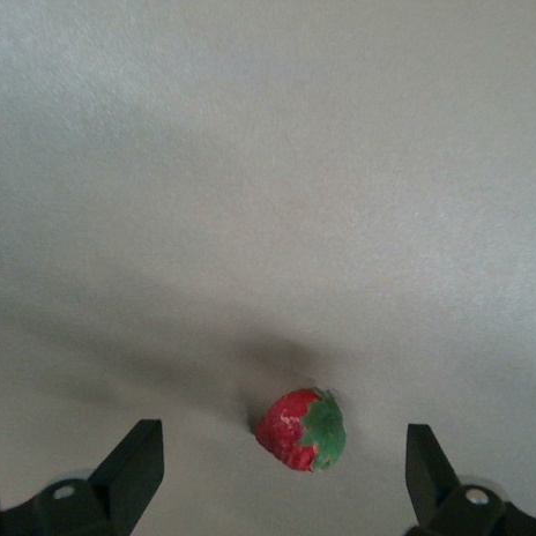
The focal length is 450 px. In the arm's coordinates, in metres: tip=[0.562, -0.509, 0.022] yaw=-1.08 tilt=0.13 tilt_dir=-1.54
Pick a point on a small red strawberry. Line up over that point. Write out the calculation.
Small red strawberry: pixel (300, 430)
Where the gripper would land: (285, 451)
Error right in the image ≈ 0.006 m
Error up in the image ≈ 0.007 m
Image right, in the arm's axes = (cos(yaw), sin(yaw)) = (cos(-1.08), sin(-1.08)) = (0.471, -0.882)
Image up, in the arm's axes = (-sin(yaw), cos(yaw)) = (0.882, 0.471)
Move = error right × image right + error up × image up = 0.006 × (0.471, -0.882) + 0.007 × (0.882, 0.471) = (0.009, -0.002) m
New position = tip + move = (0.562, -0.509) + (0.009, -0.002) = (0.571, -0.511) m
Distance to move = √(0.009² + (-0.002)²) = 0.009 m
Lined up to begin with (within 0.02 m)? 0.009 < 0.02, so yes
